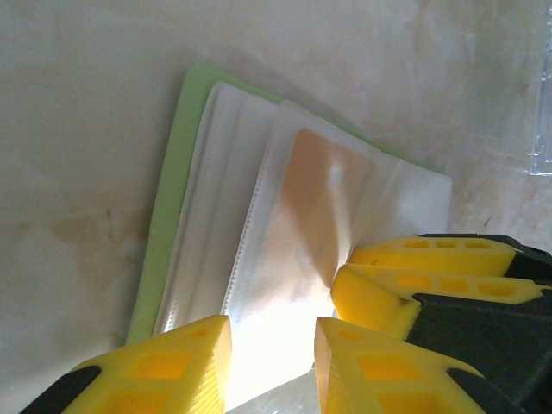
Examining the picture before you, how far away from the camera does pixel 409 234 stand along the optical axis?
17.0 centimetres

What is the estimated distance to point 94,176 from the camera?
3.17 inches

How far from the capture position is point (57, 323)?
84mm

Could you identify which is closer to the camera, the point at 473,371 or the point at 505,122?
the point at 473,371

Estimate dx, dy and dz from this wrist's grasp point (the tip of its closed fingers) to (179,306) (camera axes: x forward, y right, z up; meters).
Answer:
(0.008, -0.028, 0.005)

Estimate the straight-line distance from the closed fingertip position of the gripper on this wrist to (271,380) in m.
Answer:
0.054

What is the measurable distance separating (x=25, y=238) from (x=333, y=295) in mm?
102

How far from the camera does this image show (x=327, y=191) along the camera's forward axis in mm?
120

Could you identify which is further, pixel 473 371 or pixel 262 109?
pixel 262 109

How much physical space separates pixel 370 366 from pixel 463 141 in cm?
16.3

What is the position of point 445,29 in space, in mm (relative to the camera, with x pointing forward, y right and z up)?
(150, 78, 81)

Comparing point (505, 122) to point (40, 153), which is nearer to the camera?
point (40, 153)

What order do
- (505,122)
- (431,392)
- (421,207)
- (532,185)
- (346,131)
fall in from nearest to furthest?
(431,392)
(346,131)
(421,207)
(505,122)
(532,185)

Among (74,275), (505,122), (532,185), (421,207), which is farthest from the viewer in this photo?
(532,185)

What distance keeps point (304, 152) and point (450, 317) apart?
2.52 inches

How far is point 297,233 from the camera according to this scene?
11.8cm

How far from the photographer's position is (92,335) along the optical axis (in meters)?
0.090

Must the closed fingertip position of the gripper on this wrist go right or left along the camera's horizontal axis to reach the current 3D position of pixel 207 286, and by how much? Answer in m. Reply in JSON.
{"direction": "left", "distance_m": 0.020}

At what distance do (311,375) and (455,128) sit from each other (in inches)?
5.79

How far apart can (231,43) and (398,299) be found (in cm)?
8.7

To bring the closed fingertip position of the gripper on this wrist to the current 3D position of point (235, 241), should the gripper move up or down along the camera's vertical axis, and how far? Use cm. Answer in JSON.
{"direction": "up", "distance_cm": 2.4}

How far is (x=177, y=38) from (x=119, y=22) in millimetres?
14

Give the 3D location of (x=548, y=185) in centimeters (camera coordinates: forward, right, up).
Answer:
(31.7, 26.3, 2.3)

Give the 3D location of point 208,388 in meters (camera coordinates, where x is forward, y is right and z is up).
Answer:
(0.065, -0.012, -0.035)

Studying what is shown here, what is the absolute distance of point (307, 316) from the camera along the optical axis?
0.134m

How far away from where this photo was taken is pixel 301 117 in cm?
10.8

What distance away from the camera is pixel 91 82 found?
7.5 cm
